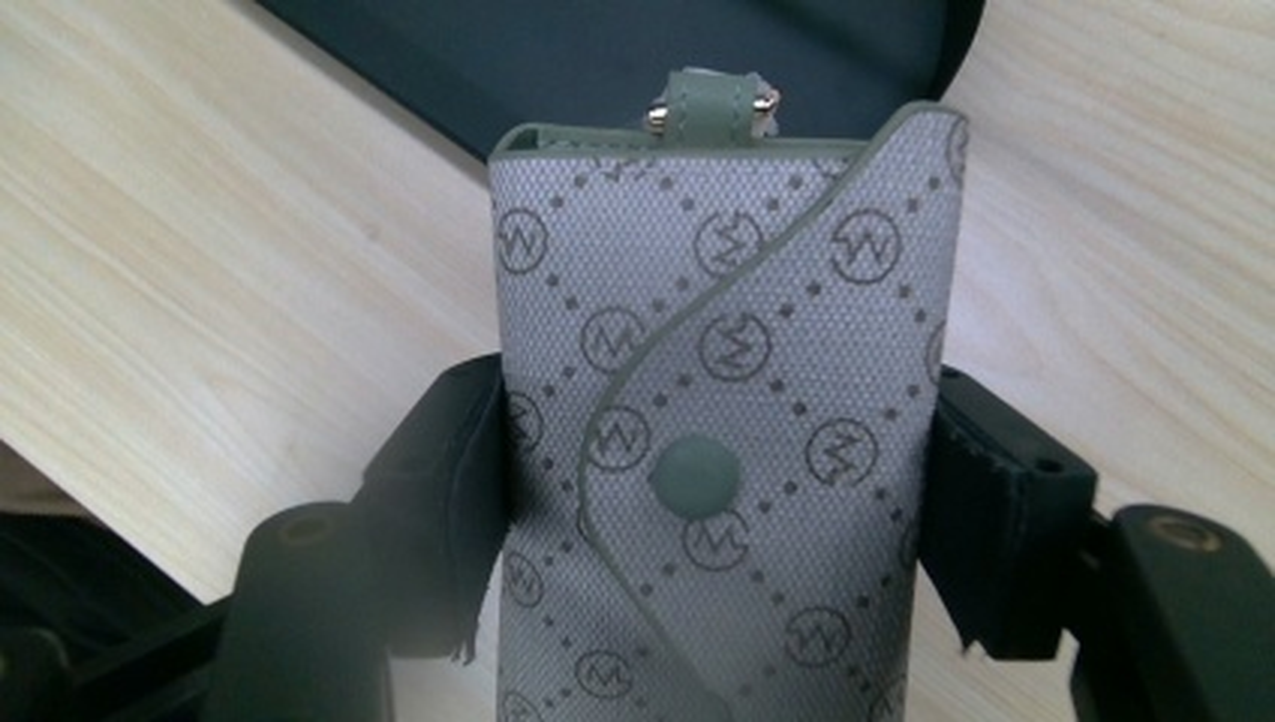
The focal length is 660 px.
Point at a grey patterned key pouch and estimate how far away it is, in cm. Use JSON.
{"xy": [723, 260], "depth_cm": 7.4}
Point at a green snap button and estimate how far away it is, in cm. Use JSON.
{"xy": [696, 464], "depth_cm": 7.8}
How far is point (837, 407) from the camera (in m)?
0.076
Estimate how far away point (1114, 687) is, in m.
0.061
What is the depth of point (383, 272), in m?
0.225
